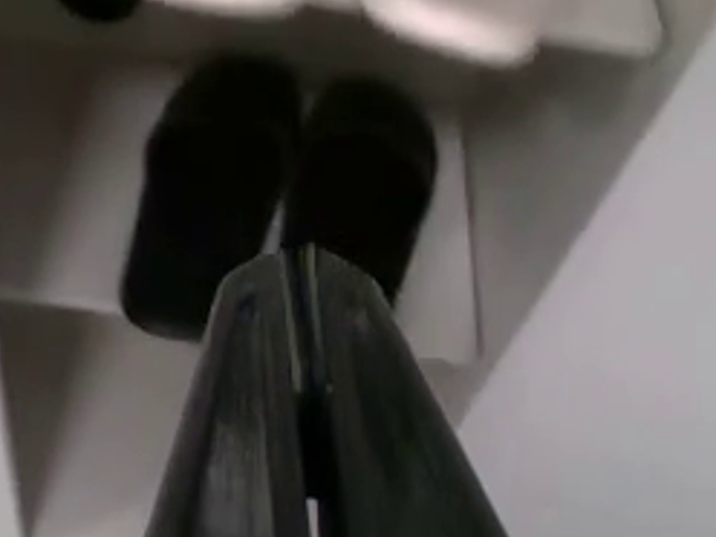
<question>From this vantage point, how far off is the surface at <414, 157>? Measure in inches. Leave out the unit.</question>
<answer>23.2</answer>
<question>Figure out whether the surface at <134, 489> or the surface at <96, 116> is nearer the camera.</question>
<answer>surface at <96, 116></answer>
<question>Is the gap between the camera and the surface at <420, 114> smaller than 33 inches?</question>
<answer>Yep</answer>
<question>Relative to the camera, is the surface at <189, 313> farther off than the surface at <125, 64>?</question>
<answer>Nope</answer>
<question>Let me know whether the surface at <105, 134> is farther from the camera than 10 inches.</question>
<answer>Yep</answer>
